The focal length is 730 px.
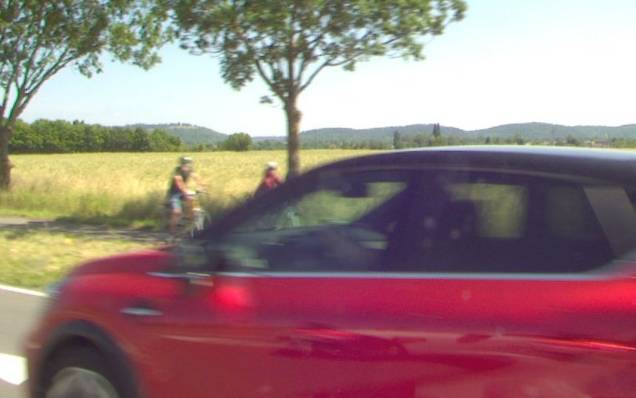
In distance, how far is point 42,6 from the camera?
28341 millimetres

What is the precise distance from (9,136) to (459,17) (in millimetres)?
18156

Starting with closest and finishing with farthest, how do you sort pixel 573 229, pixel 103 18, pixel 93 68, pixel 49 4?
1. pixel 573 229
2. pixel 103 18
3. pixel 49 4
4. pixel 93 68

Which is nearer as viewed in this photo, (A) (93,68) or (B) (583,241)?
(B) (583,241)

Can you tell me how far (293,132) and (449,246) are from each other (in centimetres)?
1604

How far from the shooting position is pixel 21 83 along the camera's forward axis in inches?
1126

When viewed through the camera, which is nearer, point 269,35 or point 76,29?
point 269,35

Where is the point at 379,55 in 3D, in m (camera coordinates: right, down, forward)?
(1.43, -3.18, 16.67)

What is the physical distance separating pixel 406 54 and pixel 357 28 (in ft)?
6.90

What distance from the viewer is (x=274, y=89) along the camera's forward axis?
60.9 ft

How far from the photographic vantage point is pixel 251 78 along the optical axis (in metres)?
21.8

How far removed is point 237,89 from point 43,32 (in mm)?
10287

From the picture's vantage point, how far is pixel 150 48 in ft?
95.3

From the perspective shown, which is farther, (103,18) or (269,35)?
(103,18)

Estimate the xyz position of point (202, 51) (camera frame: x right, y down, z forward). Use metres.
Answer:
(-3.12, -3.93, 20.60)

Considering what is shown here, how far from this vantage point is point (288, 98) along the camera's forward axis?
18.7m

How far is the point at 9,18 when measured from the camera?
87.4ft

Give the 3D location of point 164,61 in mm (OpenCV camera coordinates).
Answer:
(-5871, -5195, 29222)

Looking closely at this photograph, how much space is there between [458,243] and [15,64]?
2876 centimetres

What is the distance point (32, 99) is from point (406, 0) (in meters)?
17.7

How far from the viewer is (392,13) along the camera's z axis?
18454 mm

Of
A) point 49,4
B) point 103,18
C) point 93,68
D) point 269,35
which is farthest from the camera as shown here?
point 93,68

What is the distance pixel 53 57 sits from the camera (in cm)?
2546
